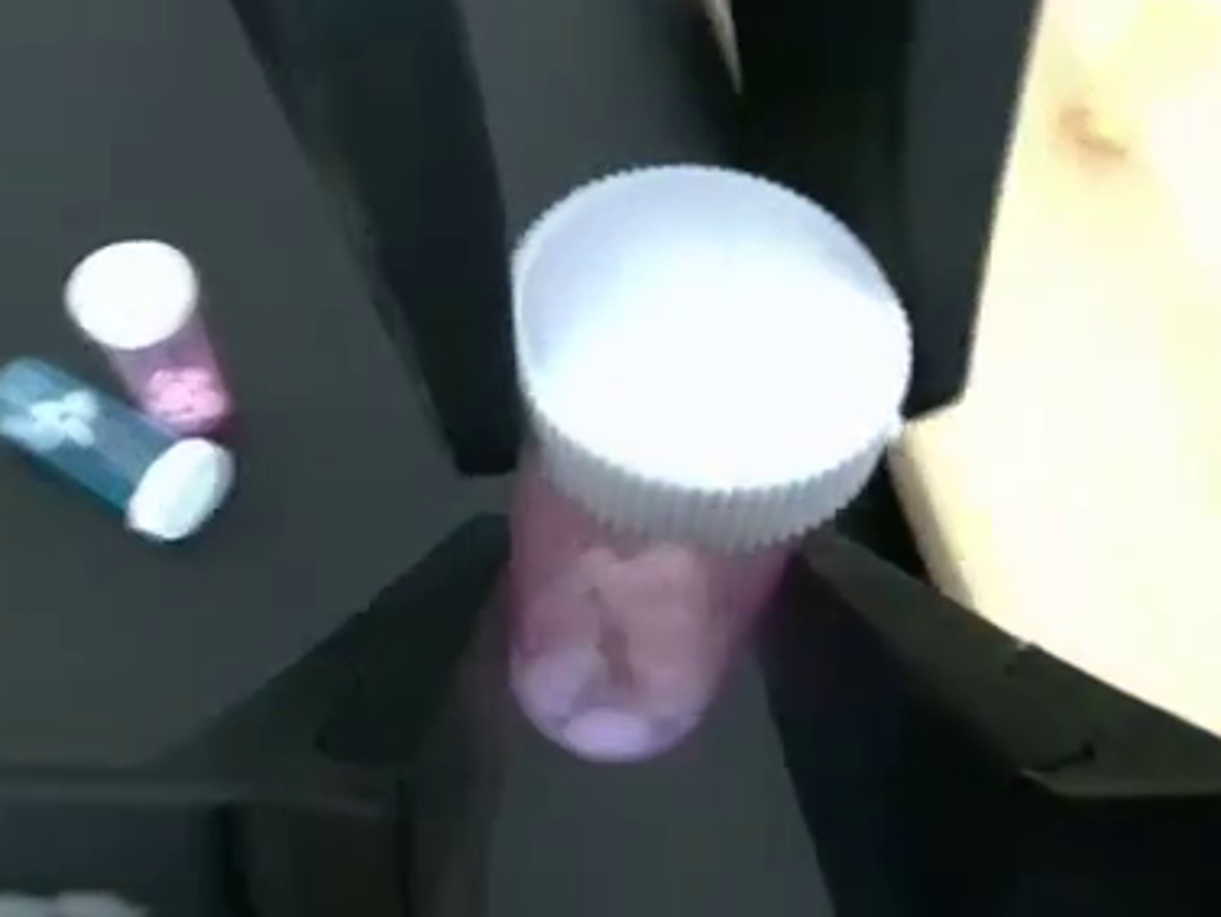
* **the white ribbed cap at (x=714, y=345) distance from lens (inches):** 2.6
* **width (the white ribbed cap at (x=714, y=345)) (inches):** 1.0
